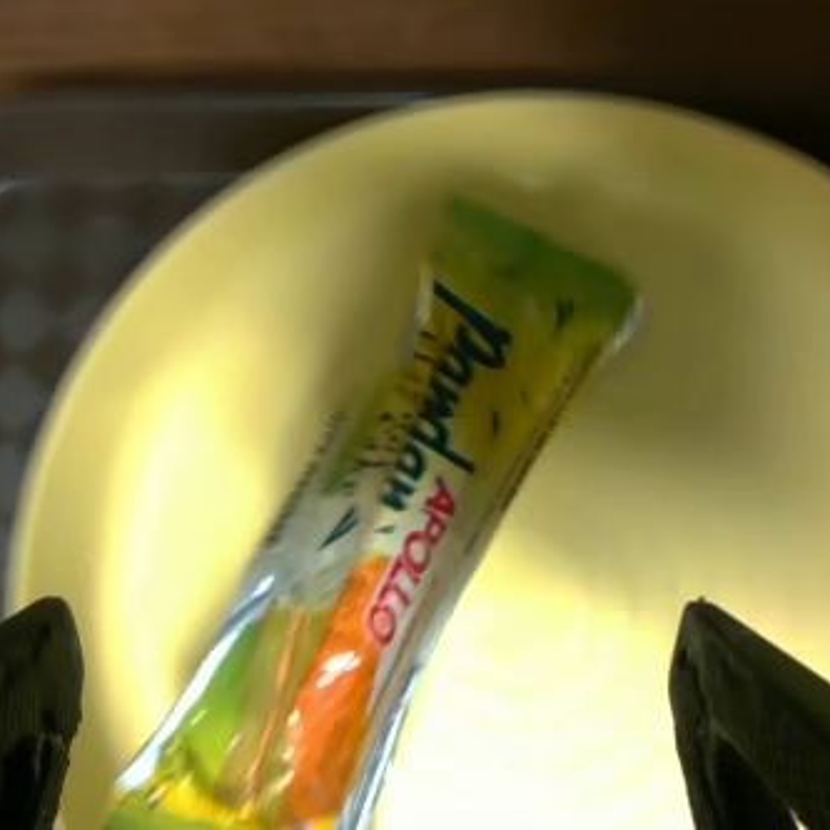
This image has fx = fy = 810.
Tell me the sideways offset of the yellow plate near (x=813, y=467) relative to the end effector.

Right 0.080 metres

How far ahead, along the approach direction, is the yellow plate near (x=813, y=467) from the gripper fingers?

0.053 metres

